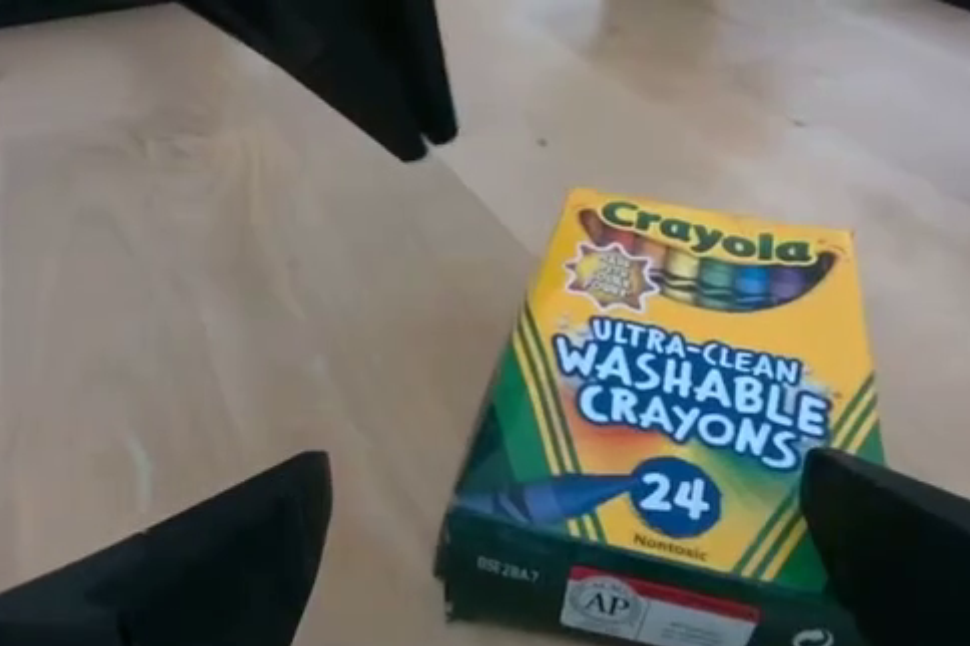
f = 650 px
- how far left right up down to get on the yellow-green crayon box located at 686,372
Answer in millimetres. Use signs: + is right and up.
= +25, +10
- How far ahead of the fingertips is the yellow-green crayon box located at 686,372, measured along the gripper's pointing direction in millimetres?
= 21
